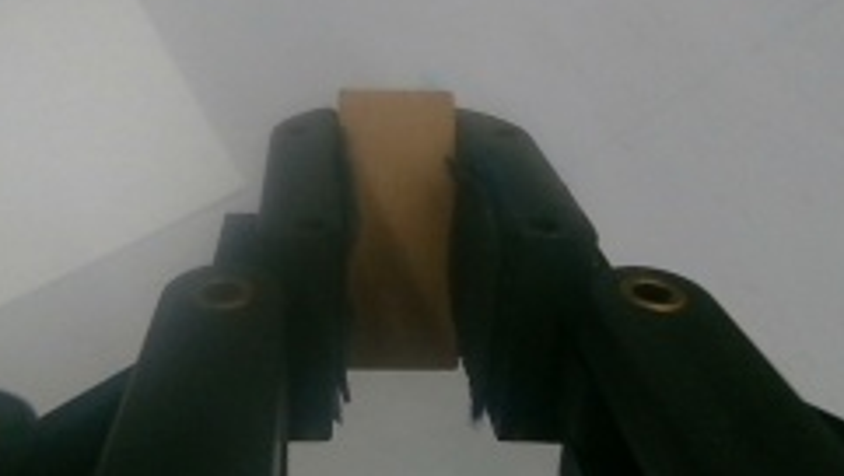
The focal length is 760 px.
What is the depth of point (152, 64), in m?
0.246
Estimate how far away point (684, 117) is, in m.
0.257
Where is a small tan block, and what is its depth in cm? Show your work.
Pixel: (397, 236)
Edge pixels: (397, 92), (397, 369)
Apparent size = 369 - 92 = 277 px
Physical size: about 3.6 cm
Depth = focal length * physical size / apparent size = 760 * 3.6 / 277 = 9.9 cm
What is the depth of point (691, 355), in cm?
6.3
